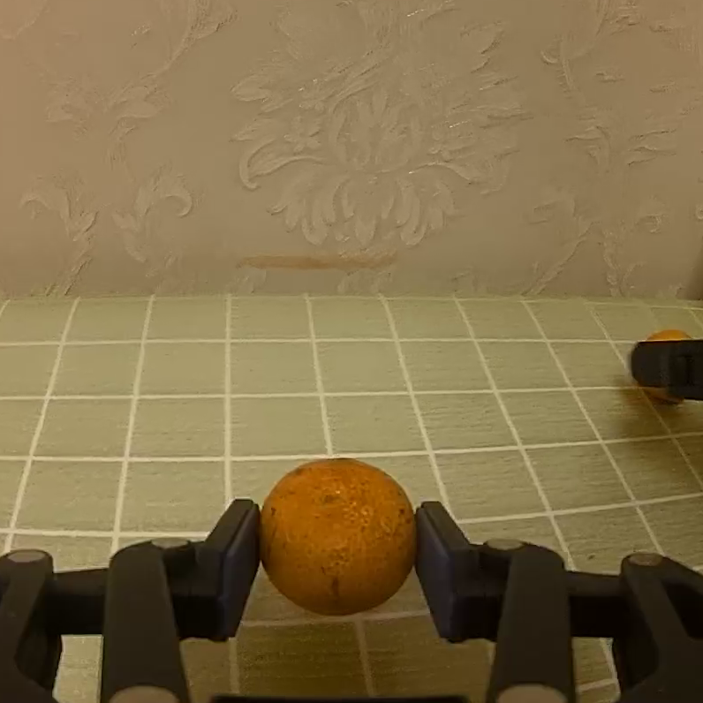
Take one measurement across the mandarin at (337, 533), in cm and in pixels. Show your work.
True size ≈ 3.4 cm
Opposite edges: (337, 458), (337, 616)
Apparent size = 616 - 458 = 158 px
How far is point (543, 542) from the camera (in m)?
0.201
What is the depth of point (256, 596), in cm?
18.0
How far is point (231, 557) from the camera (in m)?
0.112
